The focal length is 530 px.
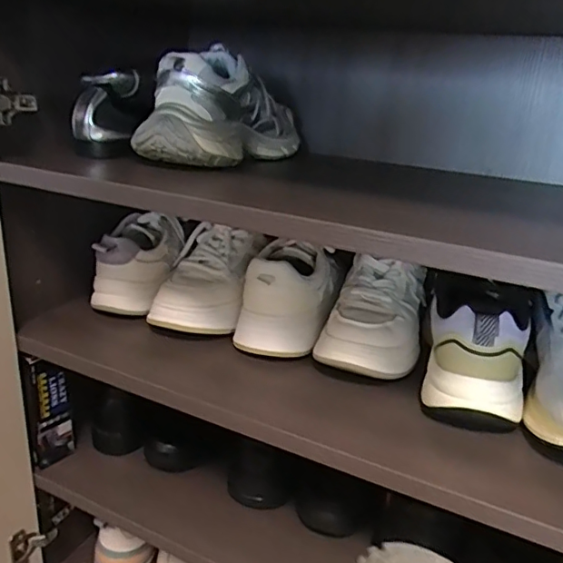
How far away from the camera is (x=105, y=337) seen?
0.634 m

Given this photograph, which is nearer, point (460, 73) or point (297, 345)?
point (297, 345)

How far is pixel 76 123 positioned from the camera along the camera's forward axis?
0.554 metres

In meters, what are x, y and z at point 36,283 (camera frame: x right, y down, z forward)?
(-0.288, 0.003, 0.629)

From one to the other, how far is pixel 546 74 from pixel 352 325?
368 mm

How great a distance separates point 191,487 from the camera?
2.176 feet

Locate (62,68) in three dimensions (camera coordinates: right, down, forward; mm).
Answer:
(-226, -220, 551)

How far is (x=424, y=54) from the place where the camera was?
25.74 inches

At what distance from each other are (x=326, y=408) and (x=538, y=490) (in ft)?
0.657

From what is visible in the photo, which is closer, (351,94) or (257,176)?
(257,176)

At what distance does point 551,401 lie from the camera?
444 mm

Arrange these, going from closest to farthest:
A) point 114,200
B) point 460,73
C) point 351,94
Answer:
point 114,200
point 460,73
point 351,94

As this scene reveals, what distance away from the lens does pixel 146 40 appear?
2.169 ft

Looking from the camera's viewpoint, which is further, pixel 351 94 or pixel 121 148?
pixel 351 94

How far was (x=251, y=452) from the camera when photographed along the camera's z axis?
1.988ft

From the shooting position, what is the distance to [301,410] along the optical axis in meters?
0.546

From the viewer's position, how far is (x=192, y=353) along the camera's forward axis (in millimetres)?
598

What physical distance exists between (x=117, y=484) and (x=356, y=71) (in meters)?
0.607

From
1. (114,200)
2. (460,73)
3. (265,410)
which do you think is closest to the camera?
(114,200)

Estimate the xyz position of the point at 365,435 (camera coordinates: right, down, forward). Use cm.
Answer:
(8.0, 14.7, 51.1)

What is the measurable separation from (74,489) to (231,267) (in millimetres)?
337

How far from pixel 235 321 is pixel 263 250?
0.090 m

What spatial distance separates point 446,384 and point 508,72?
0.384 m
